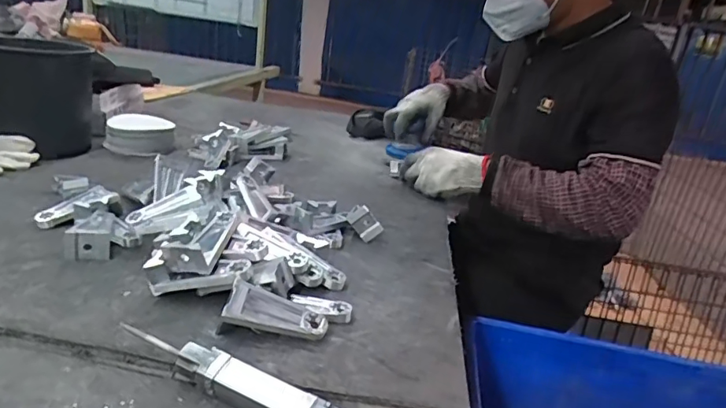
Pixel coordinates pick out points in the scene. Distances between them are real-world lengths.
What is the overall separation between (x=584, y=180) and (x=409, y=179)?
297mm

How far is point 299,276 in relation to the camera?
54.2 centimetres

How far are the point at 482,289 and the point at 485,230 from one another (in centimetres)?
12.2

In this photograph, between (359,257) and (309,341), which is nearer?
(309,341)

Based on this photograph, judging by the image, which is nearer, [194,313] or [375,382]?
[375,382]

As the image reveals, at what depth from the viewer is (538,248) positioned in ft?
3.160

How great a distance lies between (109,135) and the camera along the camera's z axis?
0.940m

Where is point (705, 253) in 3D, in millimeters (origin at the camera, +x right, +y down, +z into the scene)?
(1424, 204, 2122)

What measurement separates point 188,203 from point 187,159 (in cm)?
33.7

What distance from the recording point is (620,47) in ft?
2.847

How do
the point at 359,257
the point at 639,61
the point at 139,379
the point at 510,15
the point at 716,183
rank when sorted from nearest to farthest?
the point at 139,379 < the point at 359,257 < the point at 639,61 < the point at 510,15 < the point at 716,183

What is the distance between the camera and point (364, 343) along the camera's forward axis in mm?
478

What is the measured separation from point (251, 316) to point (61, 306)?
0.181 m

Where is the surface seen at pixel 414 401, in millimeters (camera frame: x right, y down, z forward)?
(41, 159, 411)

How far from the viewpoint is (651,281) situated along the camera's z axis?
1637 mm

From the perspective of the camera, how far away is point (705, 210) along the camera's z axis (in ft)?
7.222

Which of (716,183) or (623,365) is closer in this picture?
(623,365)

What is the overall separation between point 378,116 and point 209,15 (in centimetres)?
137.4

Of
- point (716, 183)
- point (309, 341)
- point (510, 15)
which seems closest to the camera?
point (309, 341)

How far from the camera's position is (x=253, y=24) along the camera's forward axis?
221.3cm

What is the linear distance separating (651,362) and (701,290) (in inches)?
37.90

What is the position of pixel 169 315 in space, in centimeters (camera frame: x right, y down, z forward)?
(-18.1, 10.4, 47.8)

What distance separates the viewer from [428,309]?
549 mm
